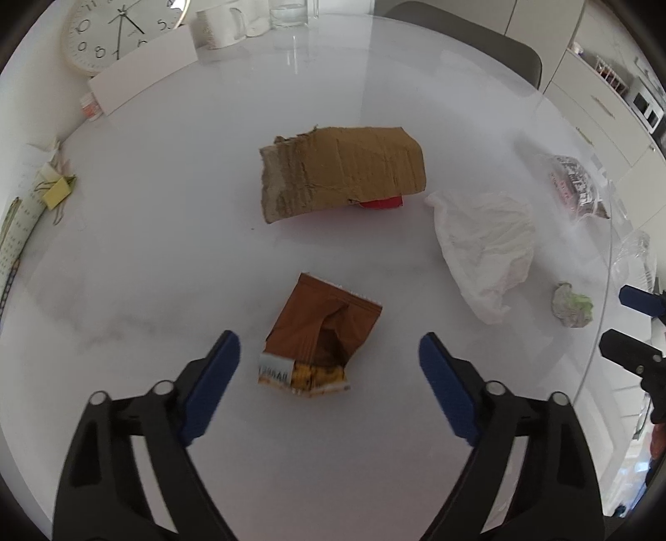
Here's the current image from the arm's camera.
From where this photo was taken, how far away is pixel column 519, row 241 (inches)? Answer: 5.5 inches.
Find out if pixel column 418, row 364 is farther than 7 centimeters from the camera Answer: Yes.
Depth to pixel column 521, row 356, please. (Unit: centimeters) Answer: 13.4 centimeters.
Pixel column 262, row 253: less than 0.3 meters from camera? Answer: Yes.
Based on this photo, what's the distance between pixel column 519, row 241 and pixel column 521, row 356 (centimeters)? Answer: 7.9 centimeters.
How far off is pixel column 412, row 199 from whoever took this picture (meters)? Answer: 0.176 meters.
